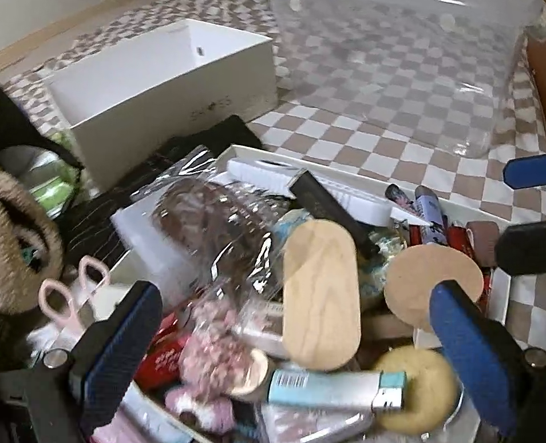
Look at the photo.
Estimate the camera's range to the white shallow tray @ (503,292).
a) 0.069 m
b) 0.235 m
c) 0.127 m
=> b
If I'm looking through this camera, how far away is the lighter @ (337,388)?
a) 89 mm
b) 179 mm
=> b
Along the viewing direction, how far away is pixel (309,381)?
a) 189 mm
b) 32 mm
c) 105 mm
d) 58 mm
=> a
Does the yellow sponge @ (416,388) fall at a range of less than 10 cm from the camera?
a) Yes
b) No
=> b
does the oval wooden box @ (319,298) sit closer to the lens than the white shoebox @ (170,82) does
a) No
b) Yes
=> b
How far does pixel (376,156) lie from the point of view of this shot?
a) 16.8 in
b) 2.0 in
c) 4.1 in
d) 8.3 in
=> a
